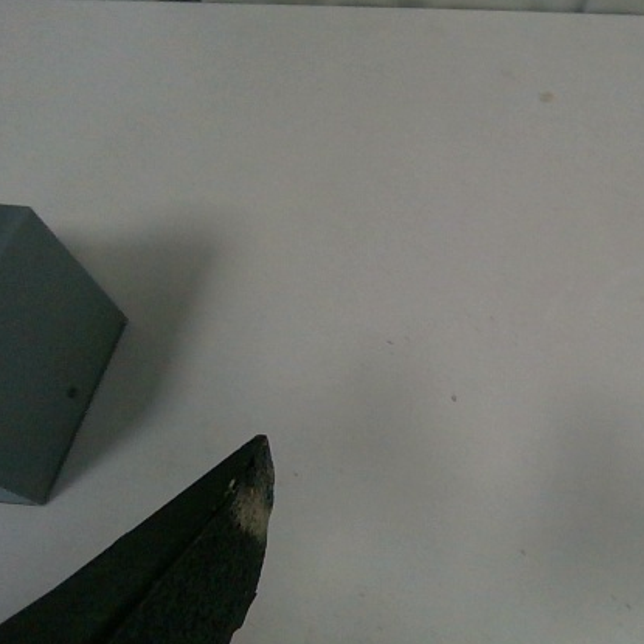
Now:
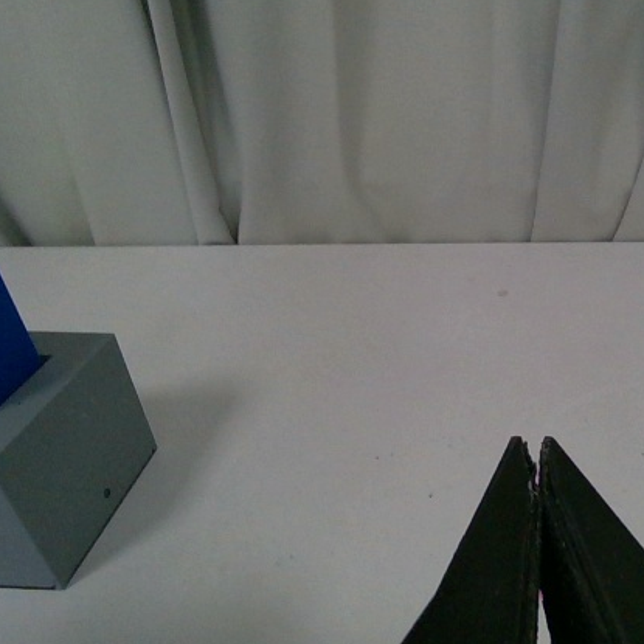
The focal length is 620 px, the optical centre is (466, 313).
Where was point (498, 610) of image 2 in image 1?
on the gripper
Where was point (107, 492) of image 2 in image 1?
[72, 391]
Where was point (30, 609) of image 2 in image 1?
[9, 528]
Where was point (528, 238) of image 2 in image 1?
[581, 6]
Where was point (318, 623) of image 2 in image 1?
[330, 560]
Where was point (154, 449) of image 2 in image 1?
[123, 323]
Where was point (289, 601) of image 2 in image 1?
[296, 532]
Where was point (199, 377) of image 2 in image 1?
[168, 215]
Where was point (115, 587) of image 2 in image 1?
[99, 505]
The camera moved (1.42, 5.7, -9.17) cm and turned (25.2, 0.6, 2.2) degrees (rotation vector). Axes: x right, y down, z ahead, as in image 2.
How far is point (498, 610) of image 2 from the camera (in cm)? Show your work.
Match in image 1: it moves with the camera, so can't triangulate
Estimated depth ~ 6.3 cm
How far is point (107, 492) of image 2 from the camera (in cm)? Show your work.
Match in image 1: (72, 391)
Lens distortion: small
Without the rotation = (72, 391) rotated by (-25.2, -0.6, -2.2) degrees = (-1, 728)
Parallax in y = 728 - 492 = 236 px
Pixels from centre = 728 - 313 = 415 px
Depth = (focal length * move down - pixels from centre * move ahead) / parallax = (620 * 5.7 - 415 * (-9.17)) / 236 = (3534 - (-3805.55)) / 236 = 7339.55 / 236 = 31.1 cm
